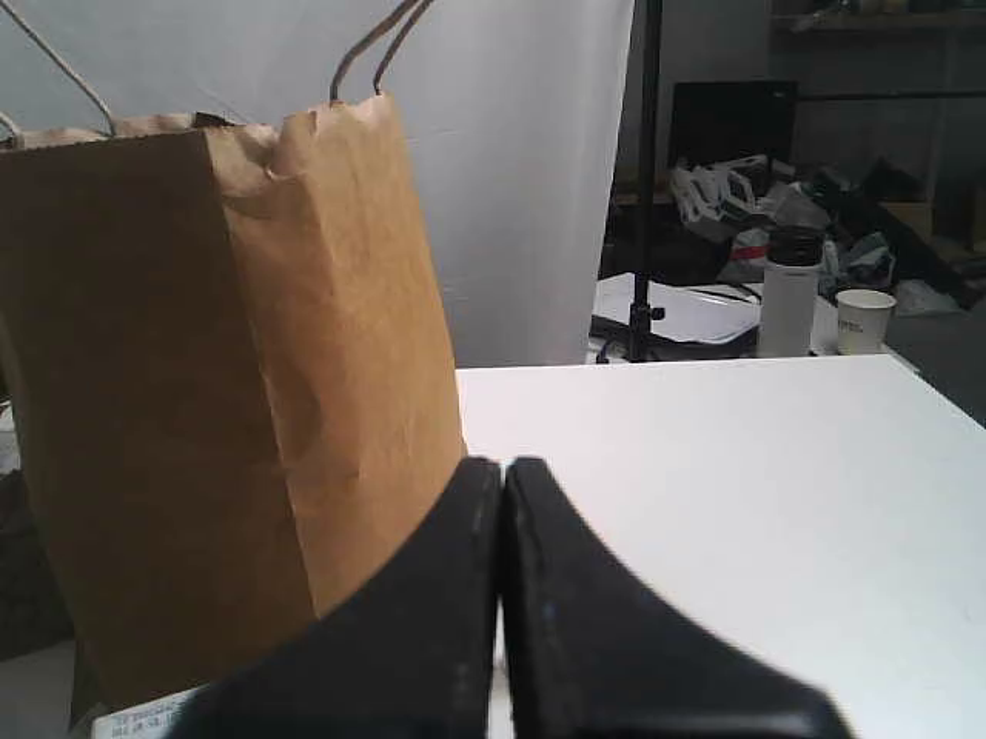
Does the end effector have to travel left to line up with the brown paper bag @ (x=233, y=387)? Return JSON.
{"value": true}
